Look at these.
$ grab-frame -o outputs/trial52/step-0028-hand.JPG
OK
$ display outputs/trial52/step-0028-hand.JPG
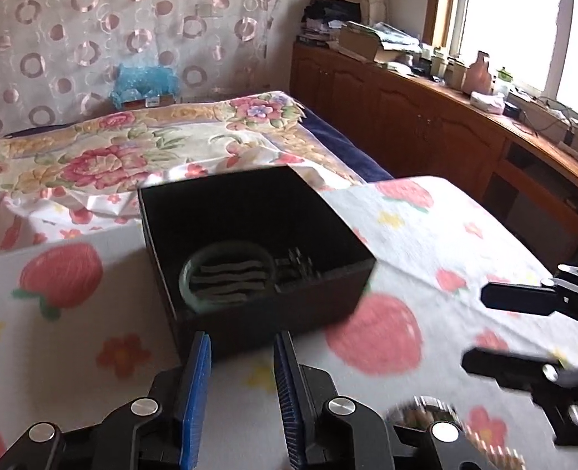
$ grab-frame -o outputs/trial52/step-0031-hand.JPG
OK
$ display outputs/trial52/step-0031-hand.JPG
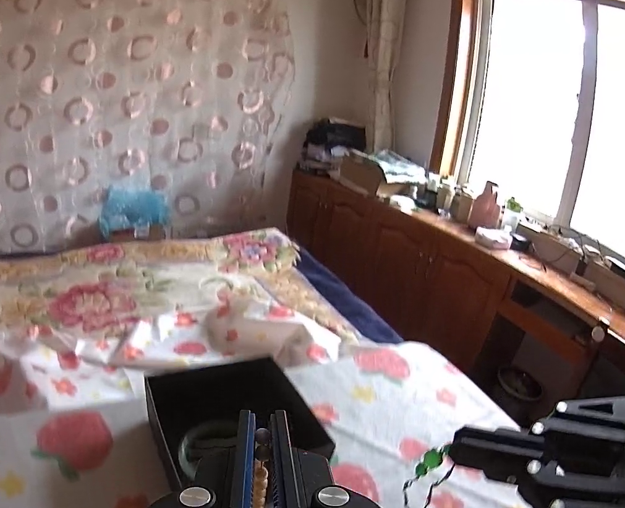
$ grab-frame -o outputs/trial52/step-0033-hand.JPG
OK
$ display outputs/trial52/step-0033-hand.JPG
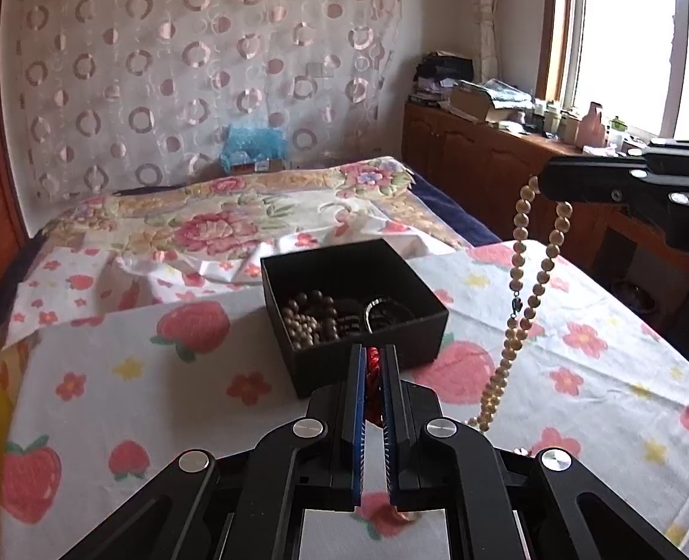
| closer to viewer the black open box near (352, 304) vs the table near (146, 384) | the table |
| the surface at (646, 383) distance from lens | 27.0cm |
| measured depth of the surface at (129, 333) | 32.6cm |
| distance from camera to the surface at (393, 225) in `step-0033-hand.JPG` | 93.5cm |
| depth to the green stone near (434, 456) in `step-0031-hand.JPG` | 18.8cm |
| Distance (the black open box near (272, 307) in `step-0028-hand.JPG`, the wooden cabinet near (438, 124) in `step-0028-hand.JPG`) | 144.4cm |
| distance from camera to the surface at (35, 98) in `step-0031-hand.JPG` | 141.6cm |
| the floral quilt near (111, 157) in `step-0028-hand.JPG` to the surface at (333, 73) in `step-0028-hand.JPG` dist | 139.7cm |
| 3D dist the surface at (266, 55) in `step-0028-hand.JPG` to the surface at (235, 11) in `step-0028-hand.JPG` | 37.0cm |
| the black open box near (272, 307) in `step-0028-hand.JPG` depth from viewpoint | 18.4cm |
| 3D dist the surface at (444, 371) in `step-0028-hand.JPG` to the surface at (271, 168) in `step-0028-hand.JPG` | 21.0cm |
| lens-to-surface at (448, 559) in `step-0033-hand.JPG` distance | 17.1cm |
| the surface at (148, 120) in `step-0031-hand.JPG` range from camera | 182.5cm |
